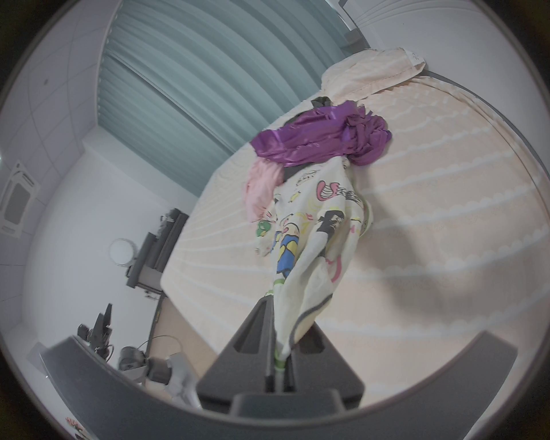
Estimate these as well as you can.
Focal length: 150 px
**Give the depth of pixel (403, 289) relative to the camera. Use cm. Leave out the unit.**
14.5

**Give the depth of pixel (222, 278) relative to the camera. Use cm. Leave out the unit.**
44.3

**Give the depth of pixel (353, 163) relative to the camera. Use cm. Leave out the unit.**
30.5

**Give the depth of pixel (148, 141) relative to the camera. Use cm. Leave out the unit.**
175.4

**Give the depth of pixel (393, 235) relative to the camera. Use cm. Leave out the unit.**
18.9

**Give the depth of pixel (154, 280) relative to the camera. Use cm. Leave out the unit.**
216.1

